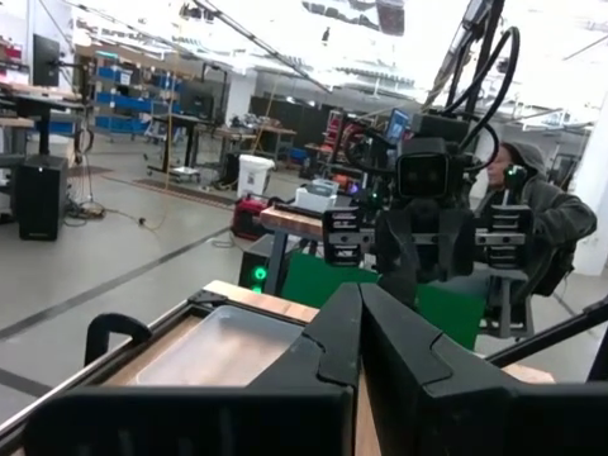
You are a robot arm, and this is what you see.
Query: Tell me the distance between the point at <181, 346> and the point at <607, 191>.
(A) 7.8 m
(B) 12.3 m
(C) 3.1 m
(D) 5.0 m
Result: (D) 5.0 m
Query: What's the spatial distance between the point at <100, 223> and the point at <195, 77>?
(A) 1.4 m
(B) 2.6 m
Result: (B) 2.6 m
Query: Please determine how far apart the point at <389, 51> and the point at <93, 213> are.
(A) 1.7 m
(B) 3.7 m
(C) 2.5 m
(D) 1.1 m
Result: (B) 3.7 m
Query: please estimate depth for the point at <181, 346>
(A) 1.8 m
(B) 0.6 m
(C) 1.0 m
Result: (B) 0.6 m
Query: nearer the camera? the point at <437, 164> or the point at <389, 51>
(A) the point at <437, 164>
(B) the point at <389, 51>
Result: (A) the point at <437, 164>
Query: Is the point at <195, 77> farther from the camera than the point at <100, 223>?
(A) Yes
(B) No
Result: (A) Yes
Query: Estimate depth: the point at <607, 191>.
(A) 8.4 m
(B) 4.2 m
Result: (B) 4.2 m
